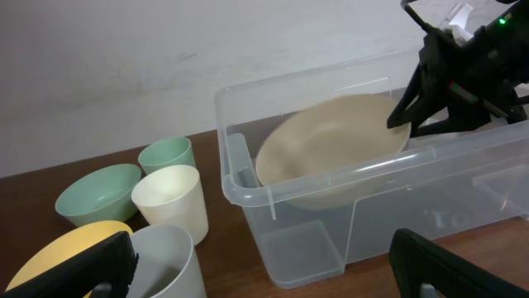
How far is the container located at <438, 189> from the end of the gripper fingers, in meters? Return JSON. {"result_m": 0.197}
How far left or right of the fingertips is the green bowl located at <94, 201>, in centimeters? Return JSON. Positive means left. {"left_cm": 27.9}
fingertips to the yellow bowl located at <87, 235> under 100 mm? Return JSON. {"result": false}
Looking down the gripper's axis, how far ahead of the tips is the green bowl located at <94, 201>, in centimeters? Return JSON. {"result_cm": 28.2}
